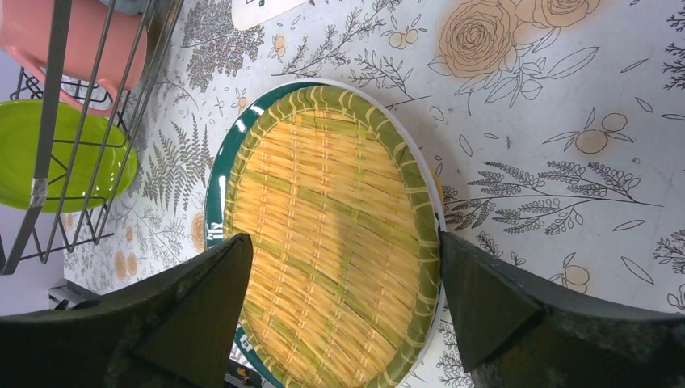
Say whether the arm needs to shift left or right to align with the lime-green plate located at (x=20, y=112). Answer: Confirmed: left.
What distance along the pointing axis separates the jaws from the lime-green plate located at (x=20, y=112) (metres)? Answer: The lime-green plate located at (x=20, y=112) is 0.190 m ahead.
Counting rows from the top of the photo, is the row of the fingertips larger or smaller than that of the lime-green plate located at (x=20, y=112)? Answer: The row number is larger for the fingertips.
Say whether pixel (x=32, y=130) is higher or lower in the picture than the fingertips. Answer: In the picture, pixel (x=32, y=130) appears higher than the fingertips.
